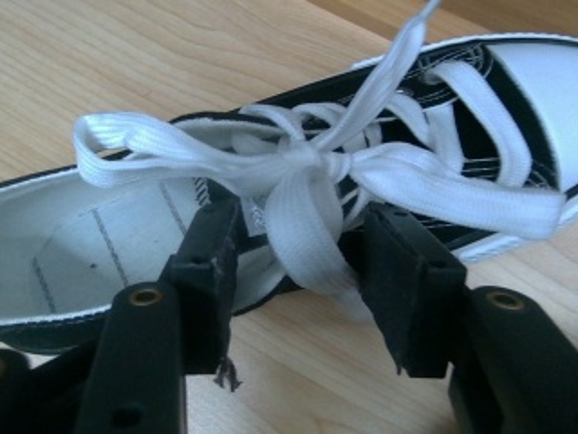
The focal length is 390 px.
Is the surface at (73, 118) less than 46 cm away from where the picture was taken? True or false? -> true
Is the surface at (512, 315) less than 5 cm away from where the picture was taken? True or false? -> false
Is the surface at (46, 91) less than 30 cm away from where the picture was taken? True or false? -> true
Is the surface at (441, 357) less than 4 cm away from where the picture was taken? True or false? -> false
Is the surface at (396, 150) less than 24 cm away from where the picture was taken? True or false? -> true
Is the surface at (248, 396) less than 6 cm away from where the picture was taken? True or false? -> false
